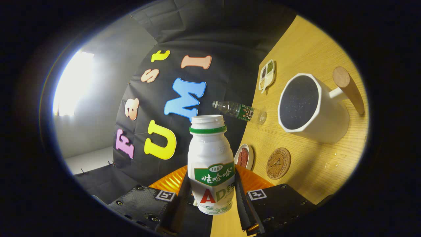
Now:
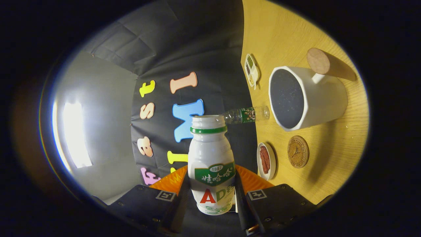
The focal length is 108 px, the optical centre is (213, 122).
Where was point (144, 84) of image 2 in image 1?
[159, 51]
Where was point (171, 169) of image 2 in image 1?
[147, 140]
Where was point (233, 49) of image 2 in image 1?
[259, 50]
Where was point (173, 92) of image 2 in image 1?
[182, 66]
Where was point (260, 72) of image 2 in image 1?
[274, 79]
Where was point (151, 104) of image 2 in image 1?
[156, 70]
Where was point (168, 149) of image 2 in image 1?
[153, 118]
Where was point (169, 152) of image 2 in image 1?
[152, 121]
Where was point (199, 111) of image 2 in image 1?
[198, 92]
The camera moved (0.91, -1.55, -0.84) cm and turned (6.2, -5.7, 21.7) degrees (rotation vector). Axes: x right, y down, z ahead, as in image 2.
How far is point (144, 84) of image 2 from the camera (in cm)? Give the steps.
Match in image 1: (159, 51)
Lens distortion: too large to triangulate
Estimated depth ≈ 98.5 cm
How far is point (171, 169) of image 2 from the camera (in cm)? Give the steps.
Match in image 1: (147, 140)
Lens distortion: too large to triangulate
Estimated depth ≈ 81.8 cm
